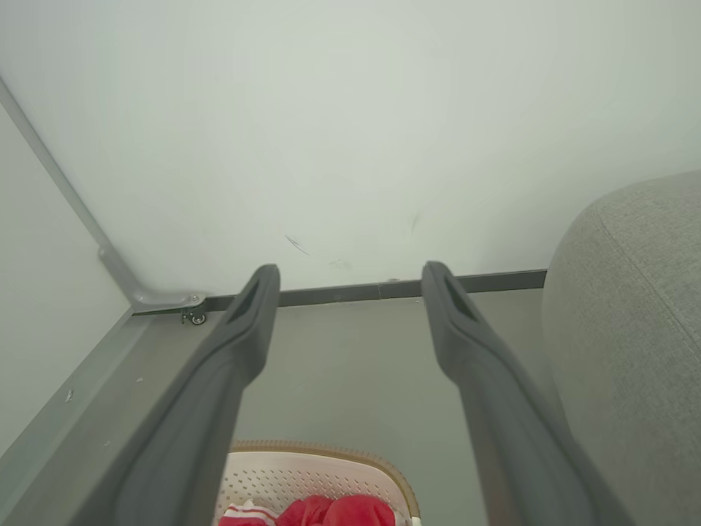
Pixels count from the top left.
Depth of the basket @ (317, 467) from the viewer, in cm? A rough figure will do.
I'd say 46 cm.

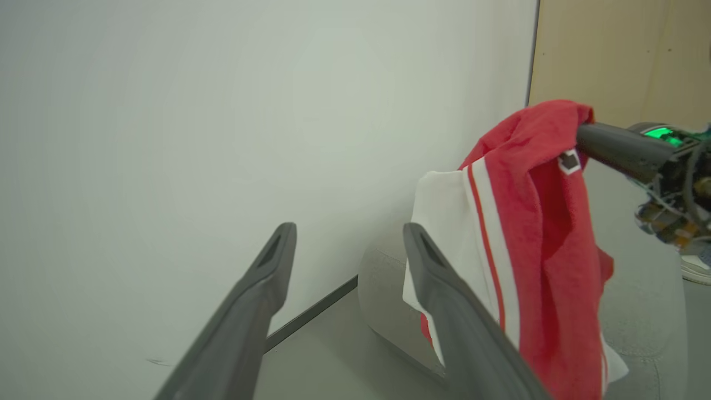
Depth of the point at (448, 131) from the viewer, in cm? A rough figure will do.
I'd say 119 cm.

